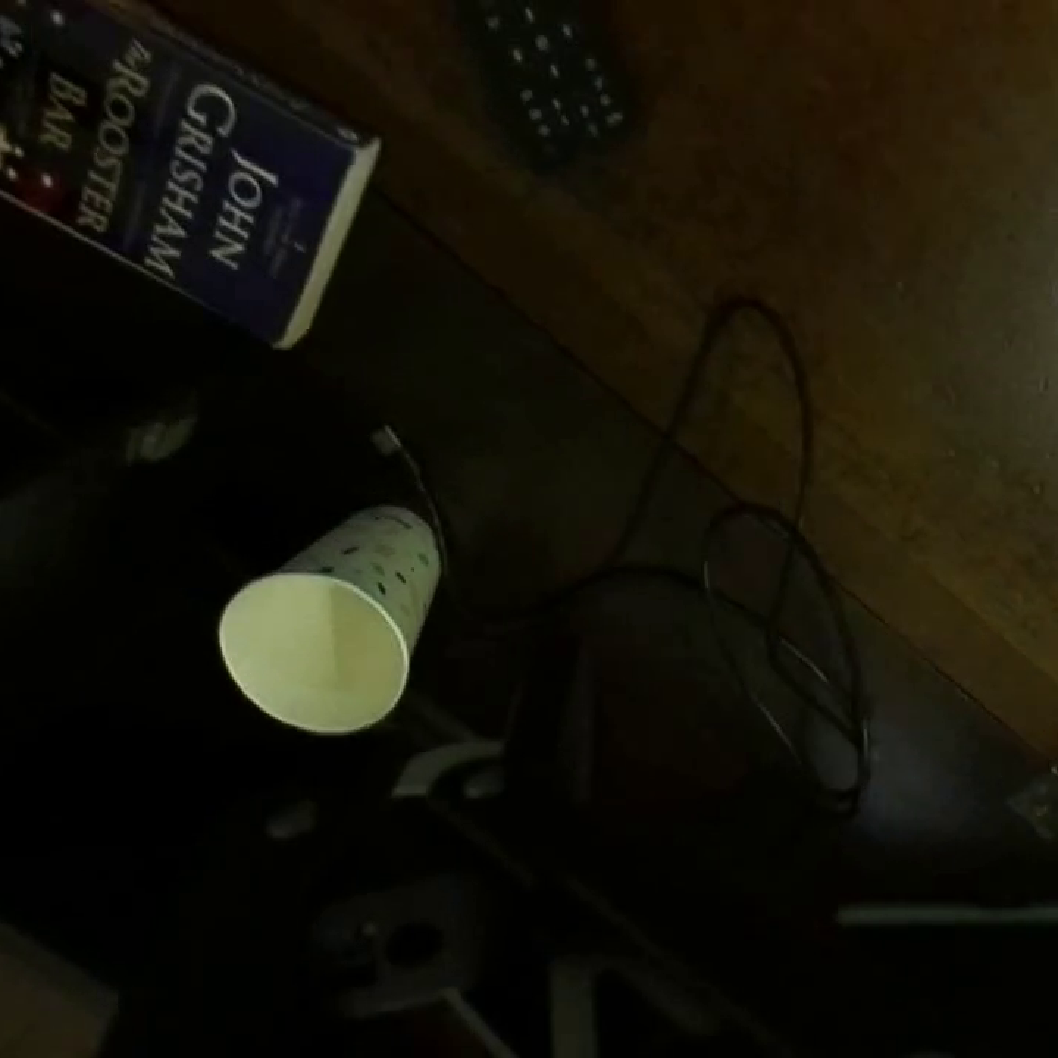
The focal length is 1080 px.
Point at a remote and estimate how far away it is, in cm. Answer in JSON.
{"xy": [551, 71], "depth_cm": 47.7}
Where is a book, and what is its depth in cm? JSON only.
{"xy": [81, 108], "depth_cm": 49.4}
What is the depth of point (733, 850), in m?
0.670
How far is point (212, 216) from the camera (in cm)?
51.1
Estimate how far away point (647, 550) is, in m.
0.593
